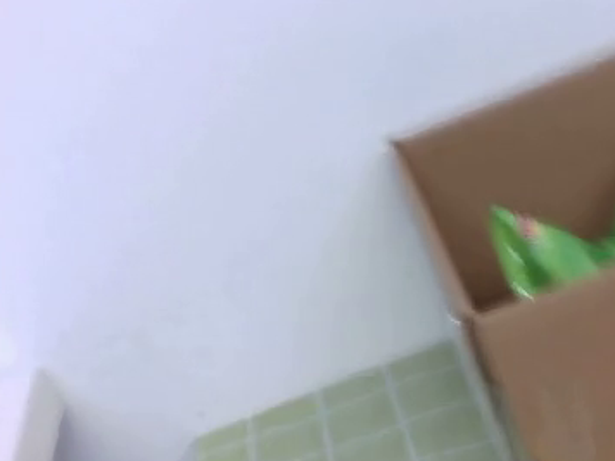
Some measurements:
(1) Distance from point column 123, row 225 to point column 470, row 178?
(a) 8.4 inches (b) 4.2 inches
Solution: (a)
(2) Checking: how far is point column 560, row 28 from my camera right now?
(a) 15.4 inches (b) 24.6 inches (c) 6.0 inches (d) 9.6 inches
Solution: (b)
(3) the depth at point column 275, row 44?
(a) 15.7 inches (b) 10.3 inches (c) 36.6 inches (d) 24.0 inches
Solution: (d)
(4) Estimate the true distance between point column 560, row 28 and point column 451, row 87.
(a) 0.4 inches (b) 1.5 inches (c) 0.8 inches (d) 2.9 inches
Solution: (d)
(5) Tell me how far it is between point column 418, row 2 and point column 608, row 106.
(a) 2.3 inches (b) 5.0 inches
Solution: (b)
(6) Please tell me the depth of point column 418, row 2 as seen from the camera.
(a) 68.3 inches (b) 24.0 inches (c) 40.4 inches (d) 115.3 inches
Solution: (b)
